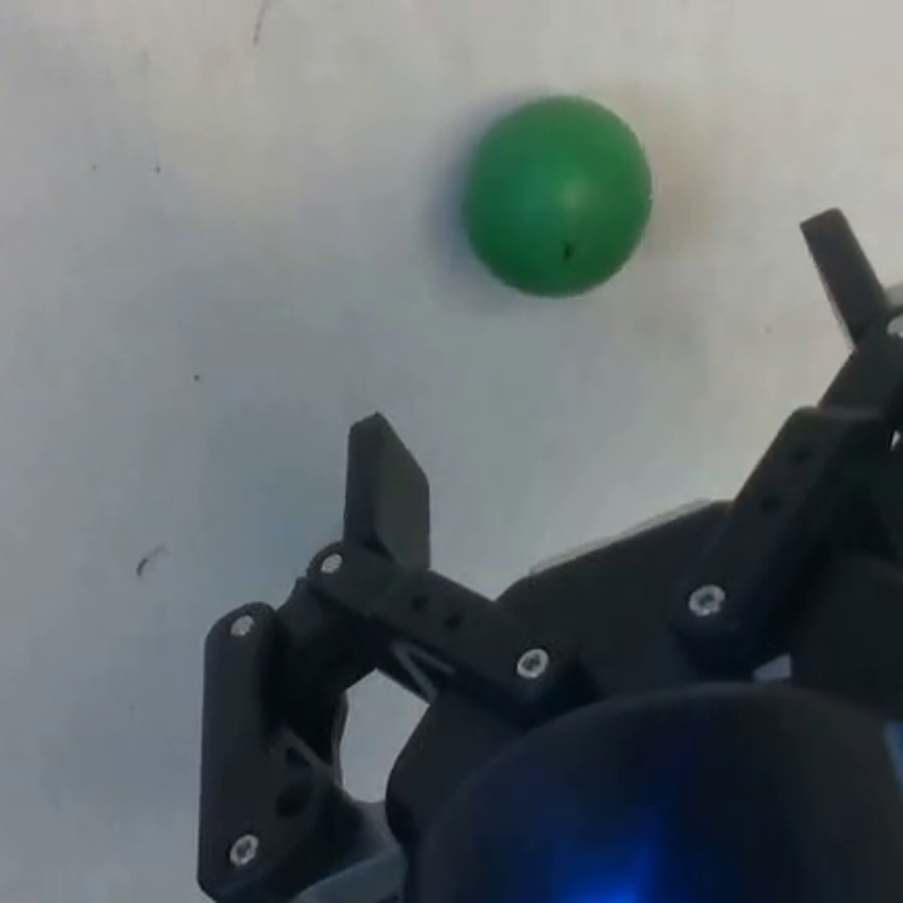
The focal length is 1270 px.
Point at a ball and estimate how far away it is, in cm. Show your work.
Pixel: (558, 197)
Endpoints: (555, 95), (555, 296)
Size in the image = 296 - 95 = 201 px
True size ≈ 4.4 cm
Distance = focal length * true size / size in the image = 1270 * 4.4 / 201 = 27.8 cm
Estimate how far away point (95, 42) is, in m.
0.293
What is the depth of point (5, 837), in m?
0.488
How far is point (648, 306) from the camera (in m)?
0.338
